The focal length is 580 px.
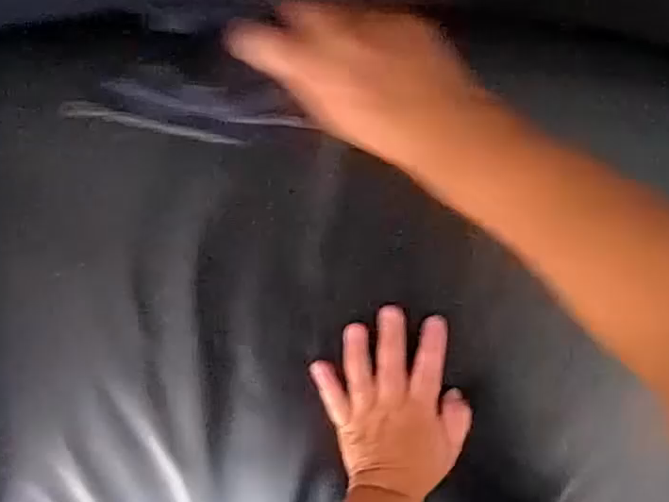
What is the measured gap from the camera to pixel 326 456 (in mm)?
462

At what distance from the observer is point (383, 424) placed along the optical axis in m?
0.427

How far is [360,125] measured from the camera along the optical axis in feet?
1.027

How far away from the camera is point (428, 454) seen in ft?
1.395

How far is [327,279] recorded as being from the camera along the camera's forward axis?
1.347 ft

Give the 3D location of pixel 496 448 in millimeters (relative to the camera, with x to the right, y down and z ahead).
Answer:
(157, 192, 532)

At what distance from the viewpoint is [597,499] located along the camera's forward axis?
20.94 inches

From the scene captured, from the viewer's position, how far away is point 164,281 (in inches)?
15.03

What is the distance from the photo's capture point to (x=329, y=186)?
394 mm

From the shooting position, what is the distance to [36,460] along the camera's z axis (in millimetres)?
433

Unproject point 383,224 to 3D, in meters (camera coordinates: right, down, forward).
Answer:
(0.034, -0.019, 0.411)
